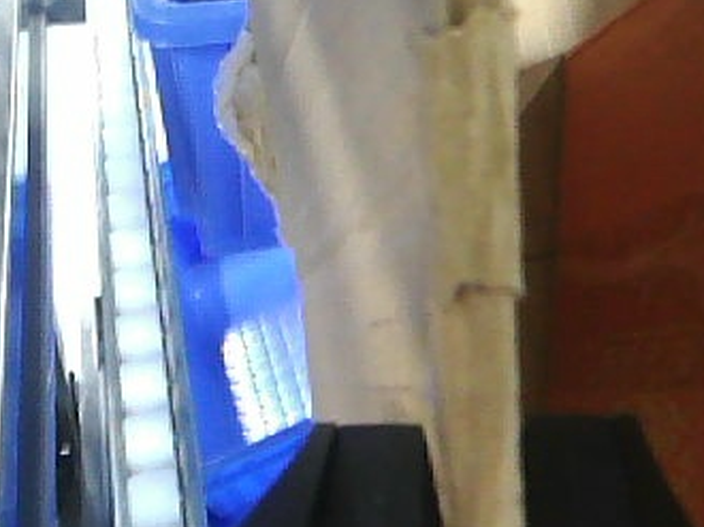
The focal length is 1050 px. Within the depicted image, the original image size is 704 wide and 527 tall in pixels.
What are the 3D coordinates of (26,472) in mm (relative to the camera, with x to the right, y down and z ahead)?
(-139, 89, 483)

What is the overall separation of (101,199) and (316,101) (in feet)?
1.683

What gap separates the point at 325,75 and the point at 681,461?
98 millimetres

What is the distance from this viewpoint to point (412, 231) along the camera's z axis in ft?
0.321

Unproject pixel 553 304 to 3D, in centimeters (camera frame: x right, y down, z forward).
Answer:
(5.1, 1.0, 26.5)

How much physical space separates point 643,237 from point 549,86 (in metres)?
0.083

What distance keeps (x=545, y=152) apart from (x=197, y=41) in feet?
0.925

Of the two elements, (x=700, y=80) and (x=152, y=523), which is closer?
(x=700, y=80)

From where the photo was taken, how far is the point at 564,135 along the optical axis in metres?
0.267

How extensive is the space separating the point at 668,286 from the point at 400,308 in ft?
0.312

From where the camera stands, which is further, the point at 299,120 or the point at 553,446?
the point at 299,120

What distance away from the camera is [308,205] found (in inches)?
6.95

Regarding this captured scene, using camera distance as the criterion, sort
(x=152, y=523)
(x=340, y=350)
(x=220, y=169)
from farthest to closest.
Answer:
(x=220, y=169)
(x=152, y=523)
(x=340, y=350)

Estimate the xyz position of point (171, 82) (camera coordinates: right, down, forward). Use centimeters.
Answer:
(-9.3, -9.4, 55.3)

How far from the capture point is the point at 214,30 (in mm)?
507

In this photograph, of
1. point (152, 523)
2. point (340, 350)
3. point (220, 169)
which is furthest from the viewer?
point (220, 169)

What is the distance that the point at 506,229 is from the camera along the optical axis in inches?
3.23

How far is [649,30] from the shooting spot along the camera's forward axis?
20.4cm

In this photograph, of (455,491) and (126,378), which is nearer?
(455,491)

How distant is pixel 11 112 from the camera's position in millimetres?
667

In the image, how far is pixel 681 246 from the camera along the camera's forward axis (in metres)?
0.187

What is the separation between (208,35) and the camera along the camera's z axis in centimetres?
50.9

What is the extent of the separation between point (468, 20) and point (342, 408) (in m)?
0.103
